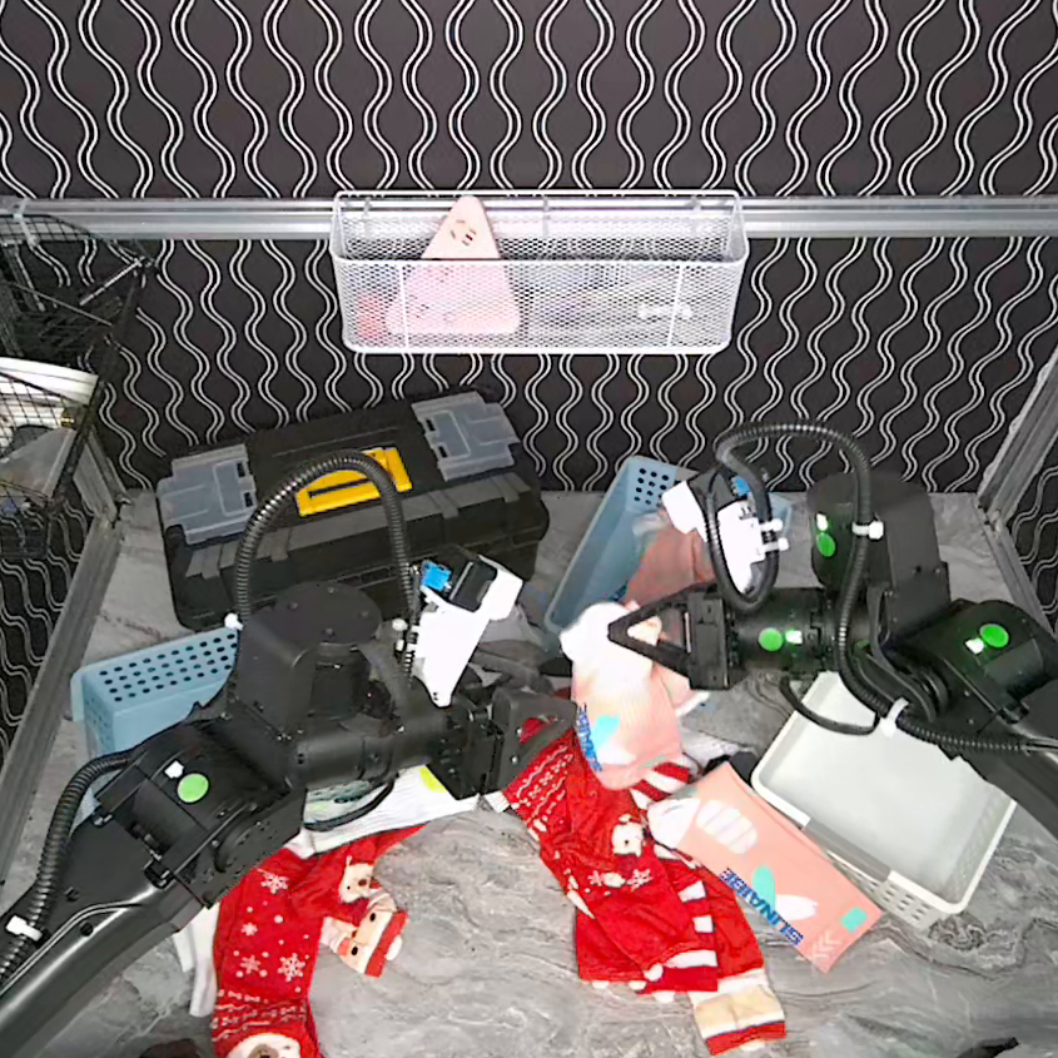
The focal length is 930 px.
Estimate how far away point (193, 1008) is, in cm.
81.9
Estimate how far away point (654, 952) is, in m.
0.84
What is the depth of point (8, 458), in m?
0.84
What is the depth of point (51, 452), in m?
0.82
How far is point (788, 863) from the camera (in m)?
0.87
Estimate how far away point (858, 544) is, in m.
0.55
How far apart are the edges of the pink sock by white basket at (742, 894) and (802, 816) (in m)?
0.10
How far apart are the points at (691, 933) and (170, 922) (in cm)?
53.5
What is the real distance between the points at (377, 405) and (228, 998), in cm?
69.2
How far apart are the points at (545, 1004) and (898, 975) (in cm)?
32.6
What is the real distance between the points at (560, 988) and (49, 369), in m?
0.72
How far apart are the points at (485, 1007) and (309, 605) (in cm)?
49.8
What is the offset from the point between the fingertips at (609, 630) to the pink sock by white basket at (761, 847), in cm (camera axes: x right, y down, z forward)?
16.1, 20.7, 17.4
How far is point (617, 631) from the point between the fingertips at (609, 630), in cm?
1.1
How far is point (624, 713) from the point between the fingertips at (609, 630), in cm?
7.2
